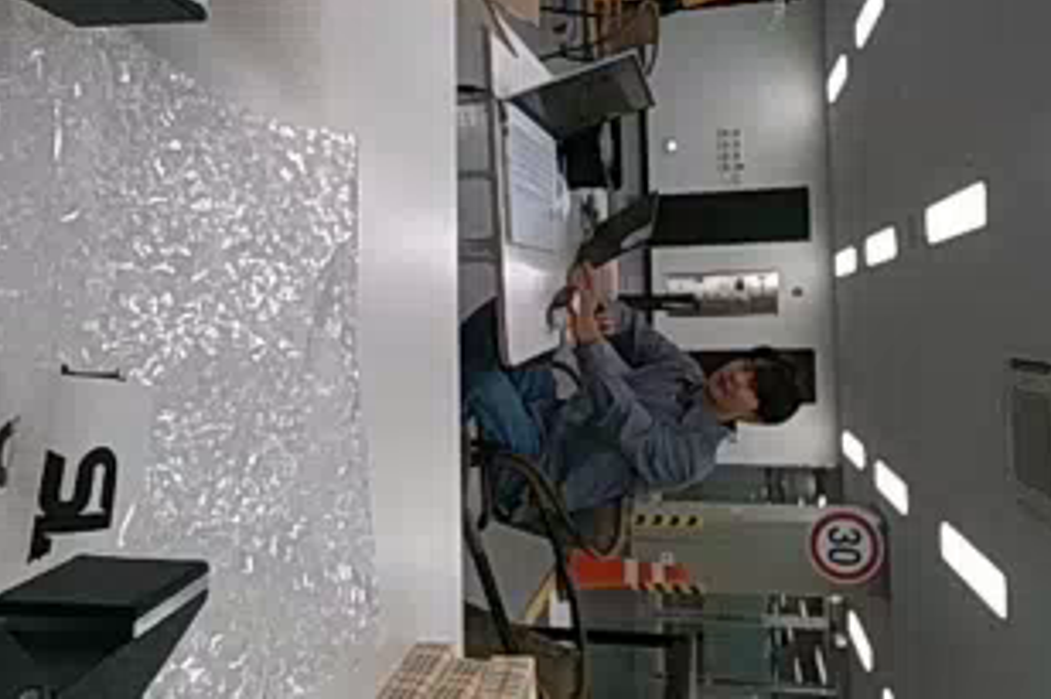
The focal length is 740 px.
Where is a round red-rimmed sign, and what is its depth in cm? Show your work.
Location: (847, 540)
Edge pixels: (846, 509), (846, 584)
Size in the image = 584 - 509 = 75 px
True size ~ 46.7 cm
Distance from the camera = focal length * true size / size in the image = 740 * 46.7 / 75 = 460.8 cm
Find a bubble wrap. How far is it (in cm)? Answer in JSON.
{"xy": [151, 236], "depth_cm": 24.7}
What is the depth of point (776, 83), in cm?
996.7
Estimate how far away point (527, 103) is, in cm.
127.8
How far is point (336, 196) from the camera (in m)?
0.37
